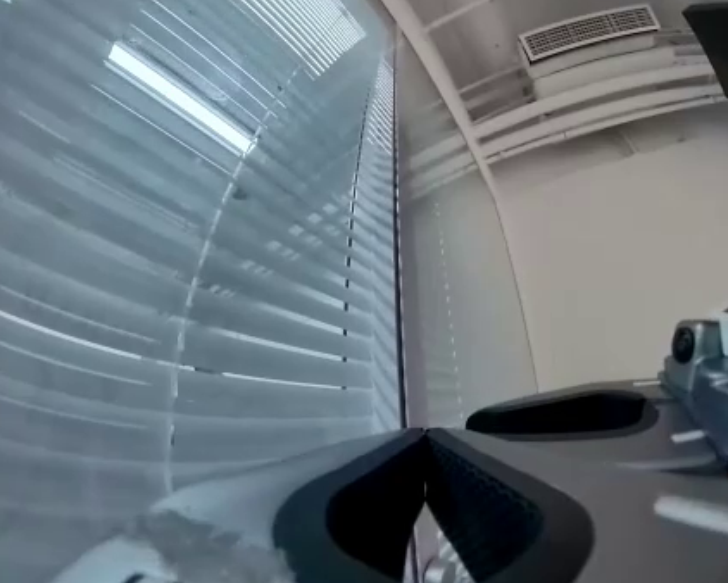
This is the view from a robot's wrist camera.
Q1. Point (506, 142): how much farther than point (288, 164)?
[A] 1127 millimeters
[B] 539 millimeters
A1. [A]

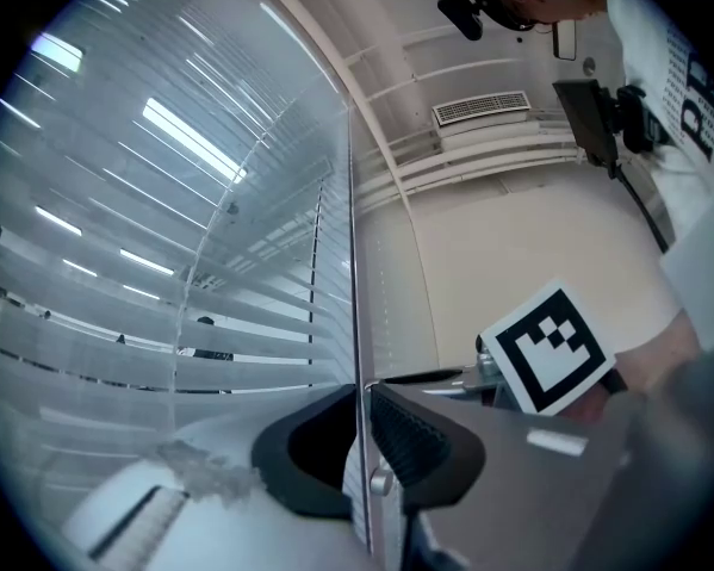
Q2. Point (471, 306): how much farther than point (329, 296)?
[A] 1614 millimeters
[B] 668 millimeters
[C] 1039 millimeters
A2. [C]

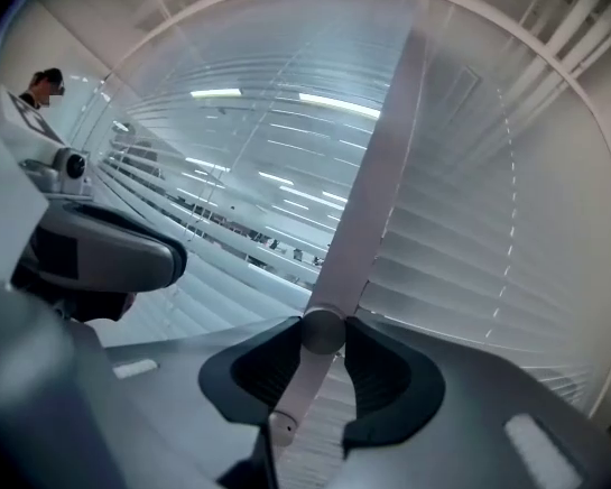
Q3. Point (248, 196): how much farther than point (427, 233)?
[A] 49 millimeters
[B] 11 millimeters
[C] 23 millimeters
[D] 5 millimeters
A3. [A]

